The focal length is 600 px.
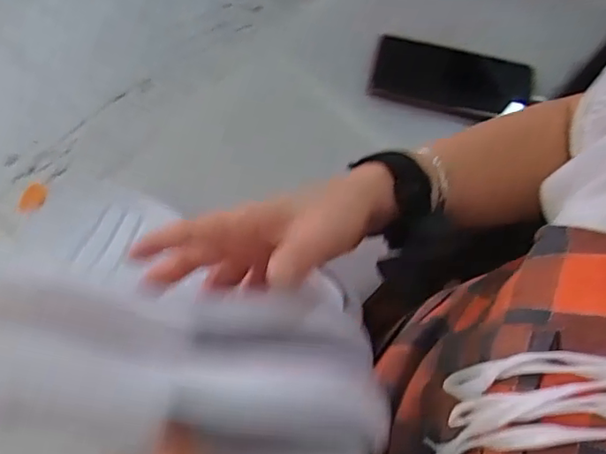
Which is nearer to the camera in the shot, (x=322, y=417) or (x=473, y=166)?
(x=322, y=417)

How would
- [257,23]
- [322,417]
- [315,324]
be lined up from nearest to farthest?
1. [322,417]
2. [315,324]
3. [257,23]

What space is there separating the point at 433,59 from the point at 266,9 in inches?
7.88

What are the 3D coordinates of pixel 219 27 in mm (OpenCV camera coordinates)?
(-93, -222, 674)

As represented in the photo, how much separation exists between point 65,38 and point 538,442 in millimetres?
607

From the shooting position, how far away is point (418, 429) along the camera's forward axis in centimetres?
39.9

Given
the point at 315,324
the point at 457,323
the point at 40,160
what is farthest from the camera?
the point at 40,160

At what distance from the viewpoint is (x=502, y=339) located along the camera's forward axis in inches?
12.76

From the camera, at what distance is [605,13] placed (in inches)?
24.00

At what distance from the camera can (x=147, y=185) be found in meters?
0.612

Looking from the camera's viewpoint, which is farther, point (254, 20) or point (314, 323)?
point (254, 20)

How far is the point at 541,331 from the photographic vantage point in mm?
301

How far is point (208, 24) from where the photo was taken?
0.675 m

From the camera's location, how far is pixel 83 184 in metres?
0.516

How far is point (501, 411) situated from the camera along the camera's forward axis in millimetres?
295

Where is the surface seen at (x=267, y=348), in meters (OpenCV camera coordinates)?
(-0.020, 0.067, 0.330)

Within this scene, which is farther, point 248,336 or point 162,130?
point 162,130

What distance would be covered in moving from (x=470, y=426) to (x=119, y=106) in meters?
0.461

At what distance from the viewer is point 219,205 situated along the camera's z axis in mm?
629

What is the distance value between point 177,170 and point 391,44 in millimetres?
248

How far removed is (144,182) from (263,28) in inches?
8.62

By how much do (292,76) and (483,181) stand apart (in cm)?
28.4

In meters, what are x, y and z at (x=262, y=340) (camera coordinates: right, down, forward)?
(-0.022, 0.063, 0.334)
